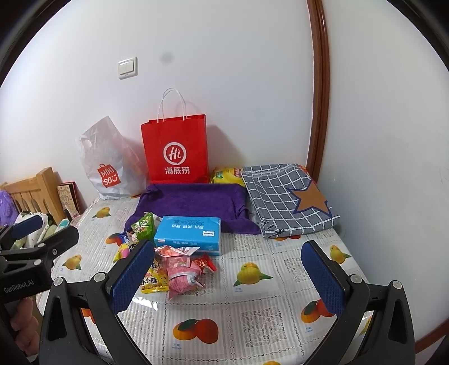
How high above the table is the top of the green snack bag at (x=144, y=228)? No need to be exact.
67 millimetres.
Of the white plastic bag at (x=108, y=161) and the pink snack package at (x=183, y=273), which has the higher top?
The white plastic bag.
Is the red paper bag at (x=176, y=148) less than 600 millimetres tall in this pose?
Yep.
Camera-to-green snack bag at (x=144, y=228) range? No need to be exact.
389 millimetres.
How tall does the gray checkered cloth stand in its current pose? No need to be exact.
76 millimetres.
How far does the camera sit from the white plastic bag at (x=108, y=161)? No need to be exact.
499 millimetres.
